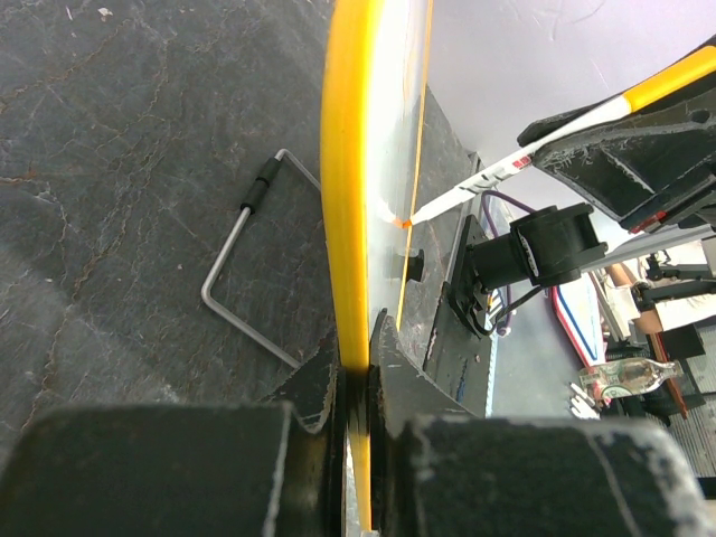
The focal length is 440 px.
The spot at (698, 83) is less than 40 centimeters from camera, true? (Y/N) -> Y
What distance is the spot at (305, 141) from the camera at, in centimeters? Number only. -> 37.4
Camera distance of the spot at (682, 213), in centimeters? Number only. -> 24.4
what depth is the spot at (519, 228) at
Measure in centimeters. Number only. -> 50.0
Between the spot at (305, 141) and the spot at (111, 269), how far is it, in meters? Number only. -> 0.211
